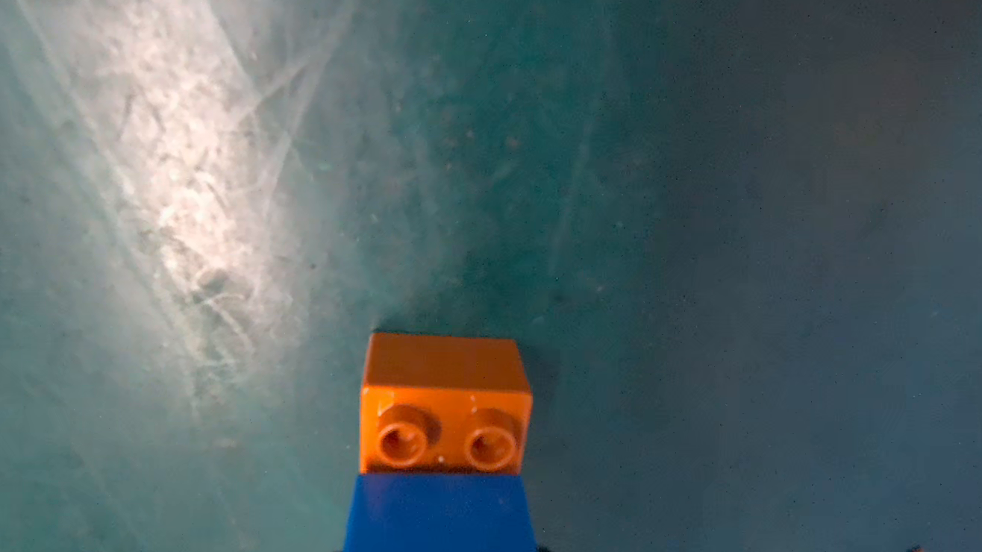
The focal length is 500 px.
Q: What width must the gripper clear to close on the orange brick @ <445, 403>? Round it.
A: 3 cm
